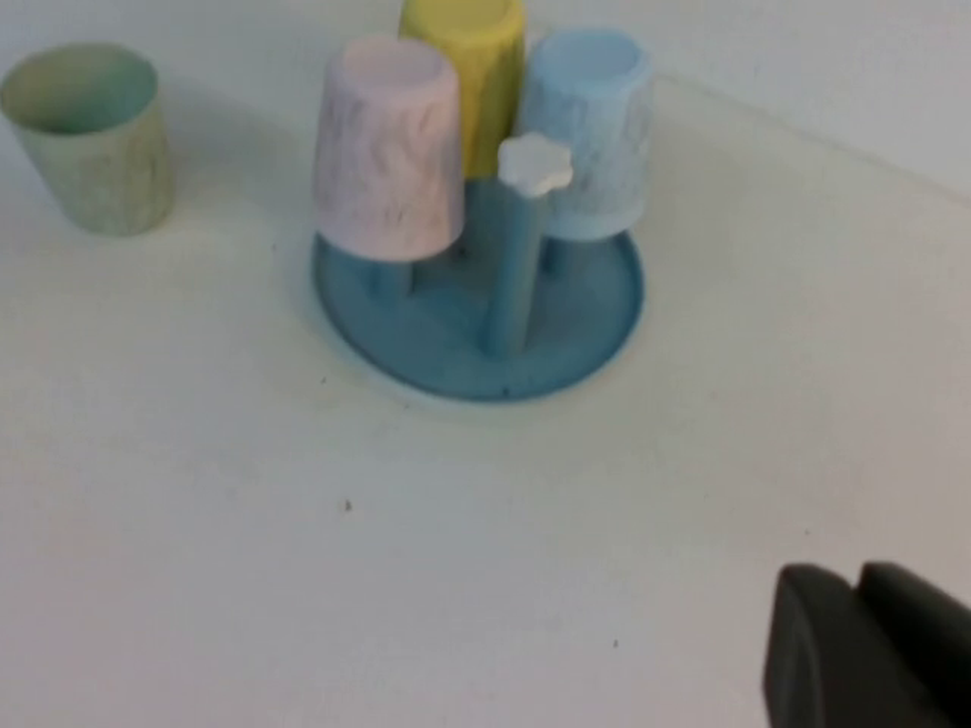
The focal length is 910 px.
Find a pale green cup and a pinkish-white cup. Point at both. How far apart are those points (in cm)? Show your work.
Pale green cup: at (82, 109), depth ≈ 50.6 cm
Pinkish-white cup: at (389, 193), depth ≈ 41.5 cm
Difference across the image ≈ 18.8 cm
Depth difference = 50.6 − 41.5 = 9.1 cm
Straight-line distance = √(difference across the image² + depth difference²) = √(18.8² + 9.1²) = 20.9 cm
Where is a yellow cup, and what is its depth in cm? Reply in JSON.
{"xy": [480, 34], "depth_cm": 43.3}
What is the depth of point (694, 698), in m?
0.403
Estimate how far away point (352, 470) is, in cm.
45.0
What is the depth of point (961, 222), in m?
0.585
